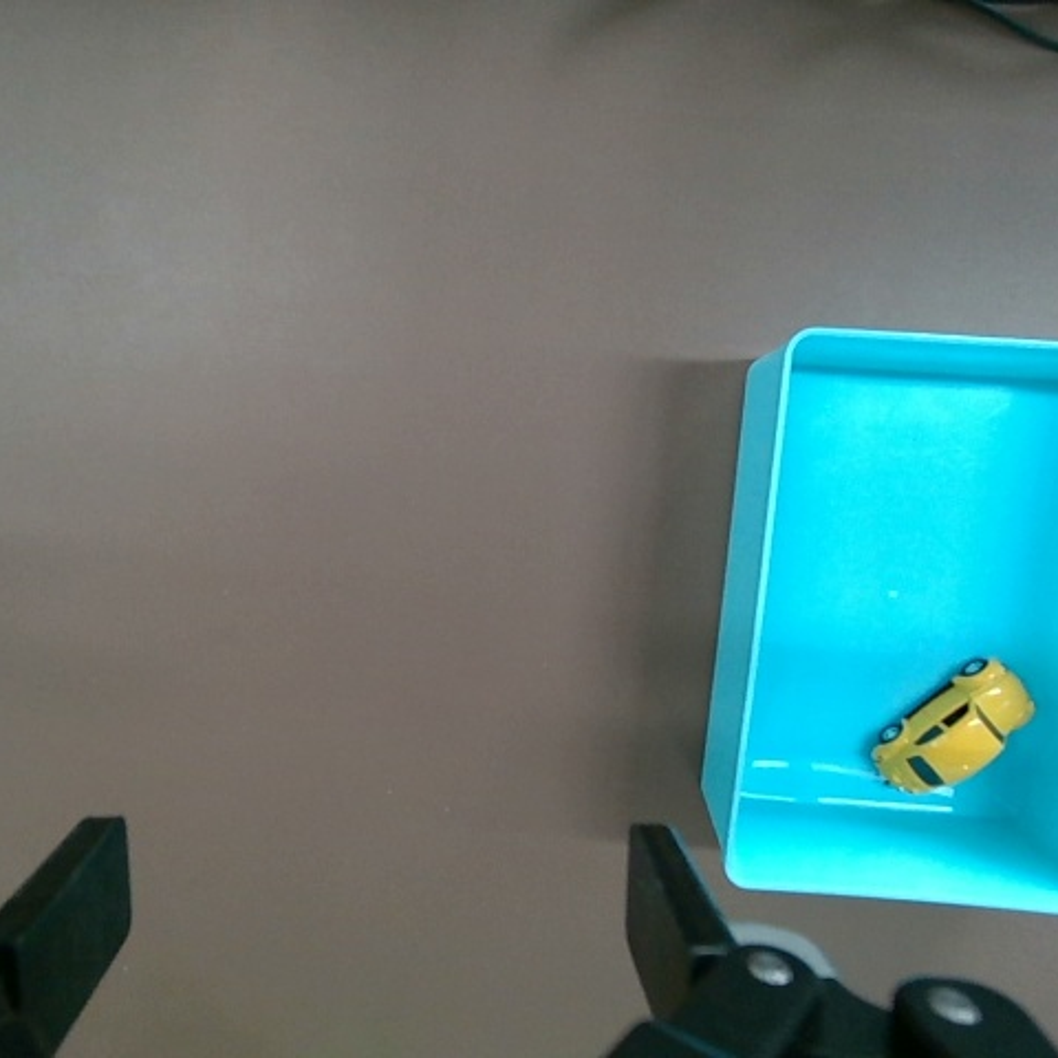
Up or down in the image: which way must the yellow beetle car move to reach the turquoise bin at pixel [937, 490]?
Answer: up
Which side of the image should the yellow beetle car move toward to become horizontally centred?
Answer: left
